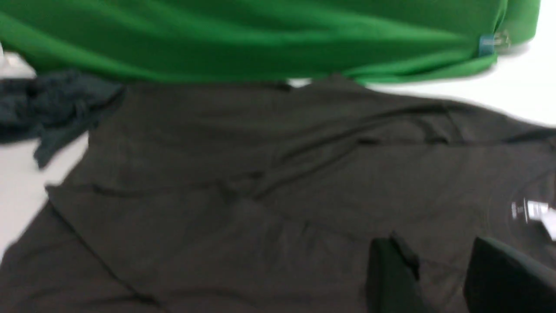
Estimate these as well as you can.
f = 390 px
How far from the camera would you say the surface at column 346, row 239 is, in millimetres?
That's 405 millimetres.
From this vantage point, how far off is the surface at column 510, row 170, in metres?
Roughly 0.449 metres from the viewpoint.
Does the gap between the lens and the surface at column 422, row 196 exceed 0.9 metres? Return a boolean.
false
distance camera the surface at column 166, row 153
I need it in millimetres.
It's about 539 millimetres away.
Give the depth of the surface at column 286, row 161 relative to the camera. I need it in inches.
Approximately 19.7 inches.
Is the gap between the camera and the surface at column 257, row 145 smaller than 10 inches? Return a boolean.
false
